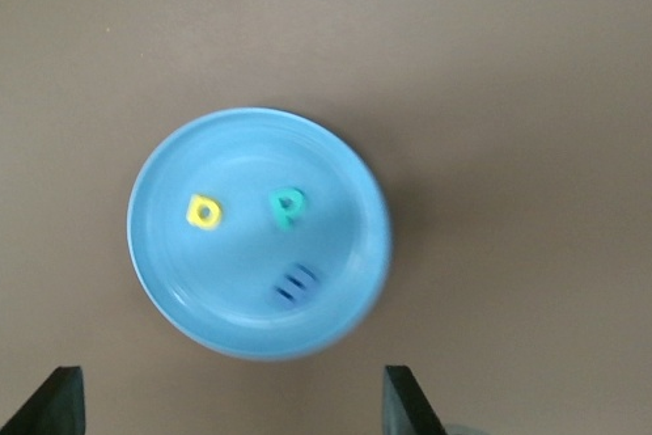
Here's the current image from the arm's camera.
**Please report the distance between the lens and the blue plate @ column 258, row 222.**
15.5 in.

**Before I pick it up, is the blue plate @ column 258, row 222 wider than 20 in? Yes or no?**
No.

